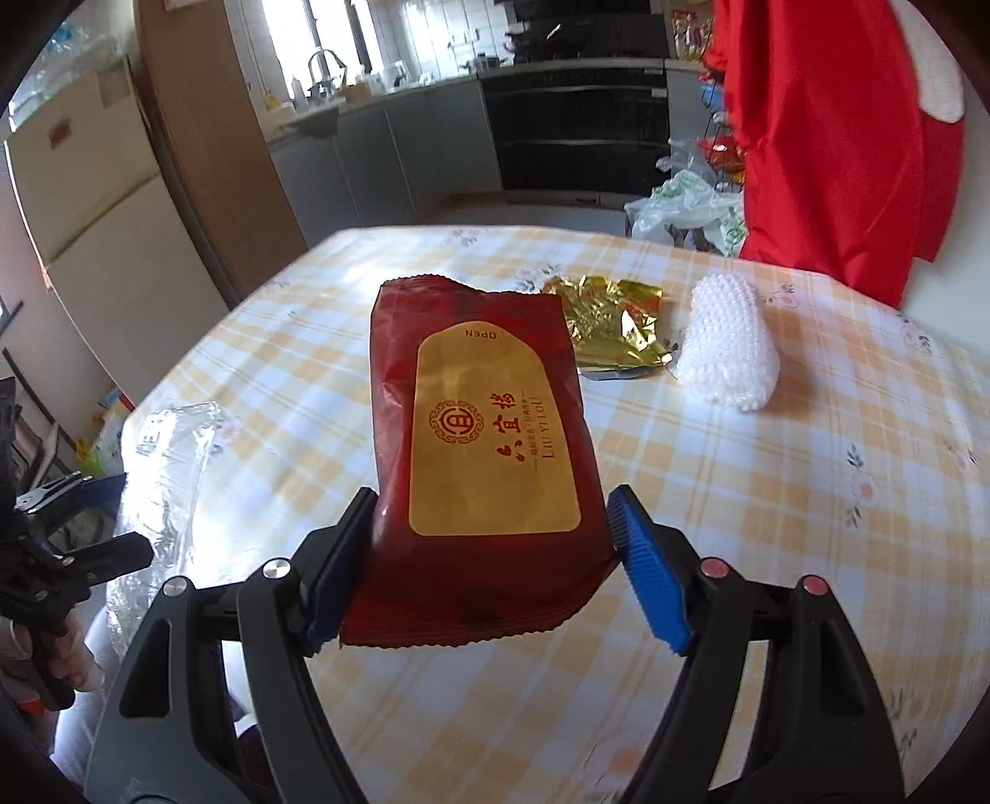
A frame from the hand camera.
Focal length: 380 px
The red snack wrapper at (476, 446) lies at a distance from the crumpled gold foil wrapper at (612, 322) of about 8.7 inches.
Side to side, the width of the red snack wrapper at (476, 446) is about 2.6 inches.
Of the crumpled gold foil wrapper at (612, 322) and the red snack wrapper at (476, 446), the shallower in depth is the red snack wrapper.
